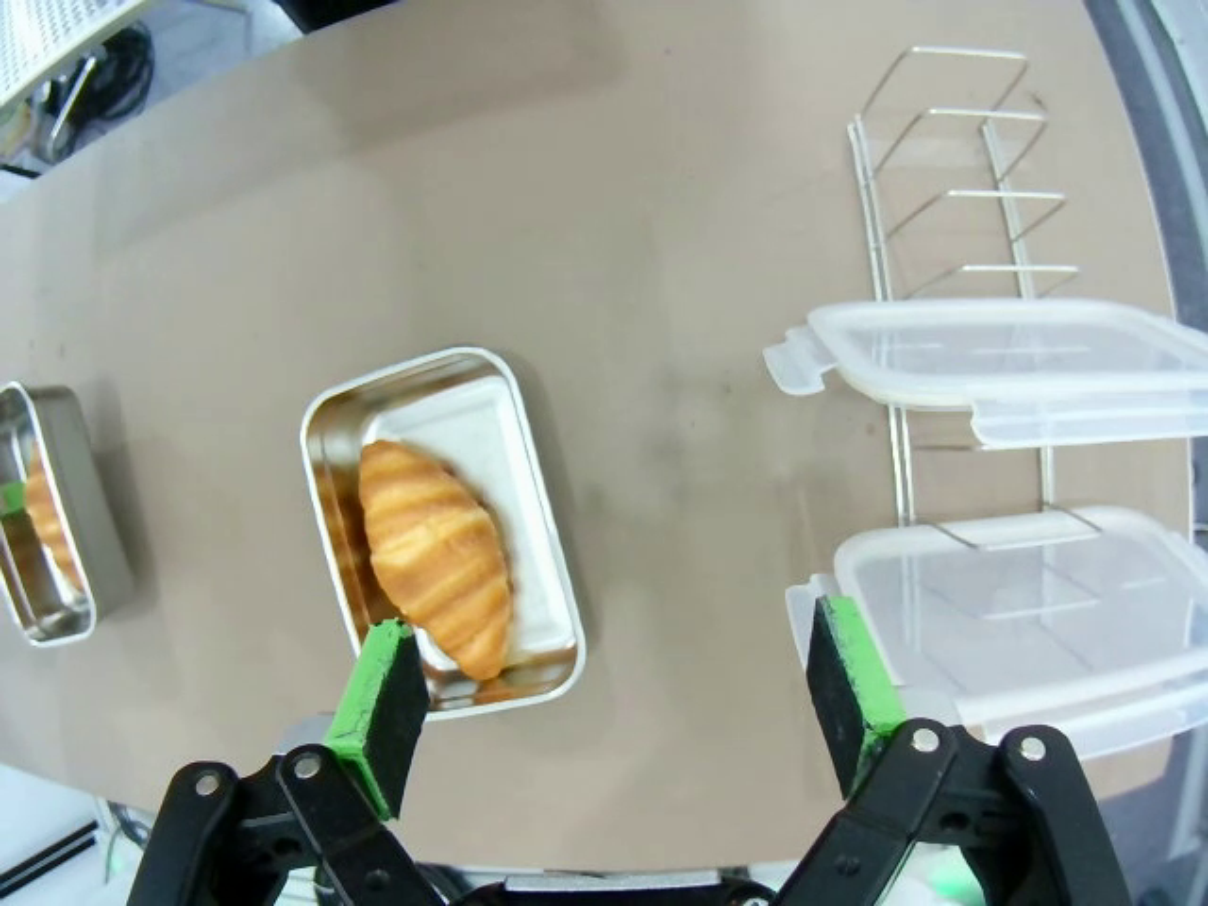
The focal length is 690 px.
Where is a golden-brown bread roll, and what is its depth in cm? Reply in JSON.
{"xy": [438, 561], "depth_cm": 34.6}
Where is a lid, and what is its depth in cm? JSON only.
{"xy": [1059, 385], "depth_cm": 19.4}
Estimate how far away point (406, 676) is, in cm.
12.3
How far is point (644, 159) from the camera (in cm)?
36.6
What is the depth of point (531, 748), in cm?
39.6
